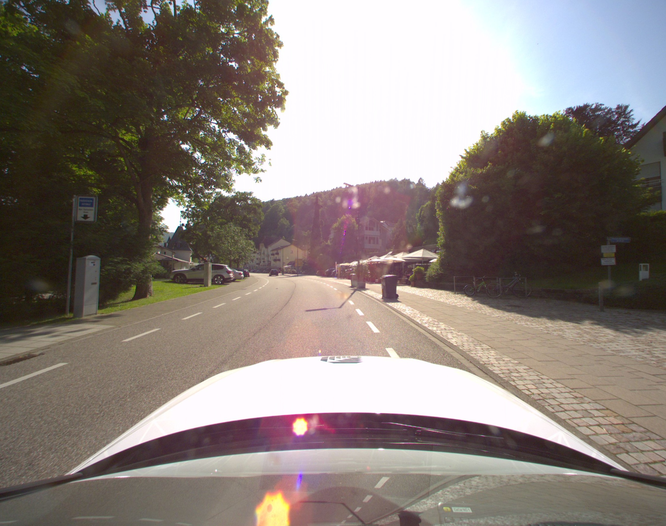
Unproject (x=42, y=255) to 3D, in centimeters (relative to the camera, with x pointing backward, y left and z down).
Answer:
(-698, 828, -16)

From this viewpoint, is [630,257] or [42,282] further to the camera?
[630,257]

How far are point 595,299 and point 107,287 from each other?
1693 centimetres

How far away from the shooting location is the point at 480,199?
1326 centimetres

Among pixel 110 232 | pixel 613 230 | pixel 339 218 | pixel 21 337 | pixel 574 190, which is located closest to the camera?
pixel 21 337

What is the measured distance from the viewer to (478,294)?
1196 cm

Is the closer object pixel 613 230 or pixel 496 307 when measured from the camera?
pixel 496 307

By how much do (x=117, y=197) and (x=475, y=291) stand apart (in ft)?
49.7

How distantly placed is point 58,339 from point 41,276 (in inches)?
127

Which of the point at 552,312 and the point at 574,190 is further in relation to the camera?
the point at 574,190

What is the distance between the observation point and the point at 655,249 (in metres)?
14.7

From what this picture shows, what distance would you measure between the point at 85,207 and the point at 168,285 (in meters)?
11.3

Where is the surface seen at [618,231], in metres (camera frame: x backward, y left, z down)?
(-13.48, -15.17, -1.64)

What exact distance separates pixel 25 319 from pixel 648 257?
28.6m

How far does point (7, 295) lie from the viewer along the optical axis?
6476 mm

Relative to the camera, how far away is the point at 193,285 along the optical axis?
18.6m

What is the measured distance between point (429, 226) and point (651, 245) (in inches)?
1403

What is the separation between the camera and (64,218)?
23.9ft

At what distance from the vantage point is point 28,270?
6683mm

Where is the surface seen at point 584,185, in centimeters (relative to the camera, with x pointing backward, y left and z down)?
(-1244, -1235, -376)

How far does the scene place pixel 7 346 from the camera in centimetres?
466

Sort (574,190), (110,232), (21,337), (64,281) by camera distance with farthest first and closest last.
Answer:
(574,190) > (110,232) > (64,281) > (21,337)

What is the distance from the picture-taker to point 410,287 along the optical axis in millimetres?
16906
